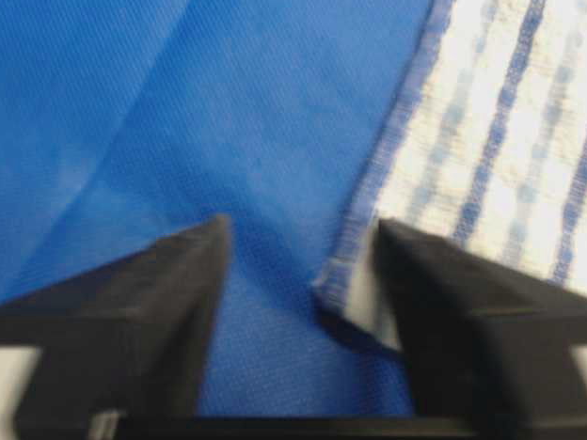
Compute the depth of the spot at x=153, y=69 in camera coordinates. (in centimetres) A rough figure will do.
17cm.
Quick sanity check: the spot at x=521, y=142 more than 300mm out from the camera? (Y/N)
N.
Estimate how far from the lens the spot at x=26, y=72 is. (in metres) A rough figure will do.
0.16m.
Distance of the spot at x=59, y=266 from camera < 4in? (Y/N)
N.
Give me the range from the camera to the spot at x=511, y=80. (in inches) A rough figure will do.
7in.
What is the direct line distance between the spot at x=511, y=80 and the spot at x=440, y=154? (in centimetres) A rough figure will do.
3cm.
